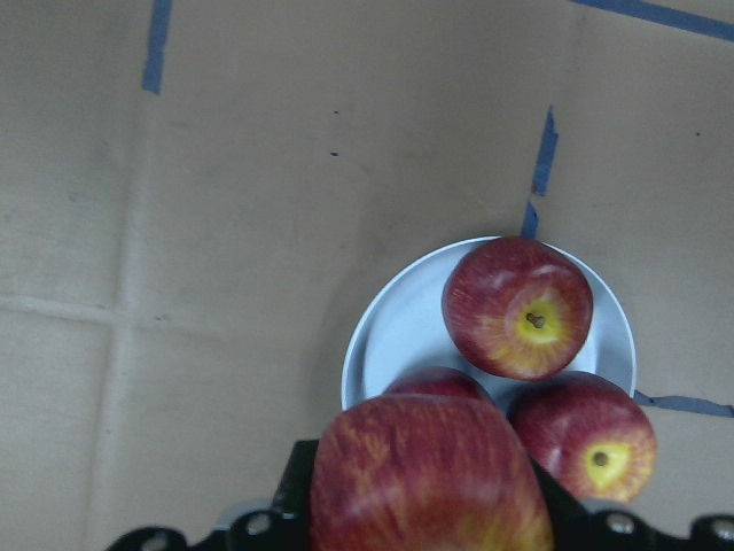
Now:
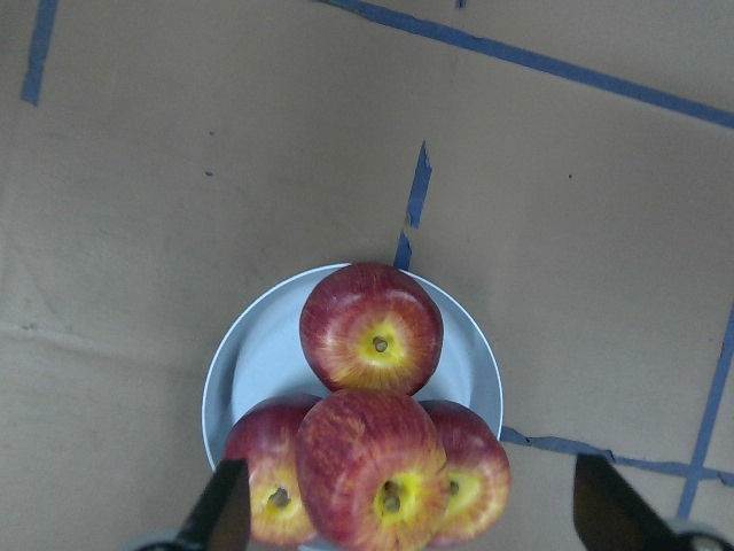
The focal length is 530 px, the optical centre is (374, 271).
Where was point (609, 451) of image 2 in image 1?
[731, 410]
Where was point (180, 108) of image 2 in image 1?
[301, 86]
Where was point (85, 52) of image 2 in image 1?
[202, 32]
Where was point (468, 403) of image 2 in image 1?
[594, 368]
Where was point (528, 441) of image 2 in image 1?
[651, 401]
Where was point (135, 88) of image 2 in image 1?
[255, 68]
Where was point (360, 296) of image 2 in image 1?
[517, 274]
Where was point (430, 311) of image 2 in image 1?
[585, 284]
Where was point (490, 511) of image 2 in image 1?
[640, 476]
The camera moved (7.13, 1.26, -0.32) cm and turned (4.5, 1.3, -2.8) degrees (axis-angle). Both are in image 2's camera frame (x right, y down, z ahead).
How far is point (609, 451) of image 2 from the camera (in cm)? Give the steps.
Match in image 1: (731, 410)
Lens distortion: small
Without the rotation = (731, 410) rotated by (-4.5, -1.3, 2.8) degrees = (714, 470)
Disparity in x = 714 - 609 = 105 px
Pixels from centre = 714 - 374 = 340 px
Depth = (focal length * move right - pixels from centre * move ahead) / disparity = (530 * 7.13 - 340 * (-0.32)) / 105 = (3778.9 - (-108.8)) / 105 = 3887.7 / 105 = 37.0 cm
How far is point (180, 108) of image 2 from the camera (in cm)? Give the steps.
Match in image 1: (301, 86)
Lens distortion: small
Without the rotation = (301, 86) rotated by (-4.5, -1.3, 2.8) degrees = (299, 128)
Disparity in x = 299 - 180 = 119 px
Pixels from centre = 299 - 374 = -75 px
Depth = (focal length * move right - pixels from centre * move ahead) / disparity = (530 * 7.13 - (-75) * (-0.32)) / 119 = (3778.9 - 24) / 119 = 3754.9 / 119 = 31.6 cm
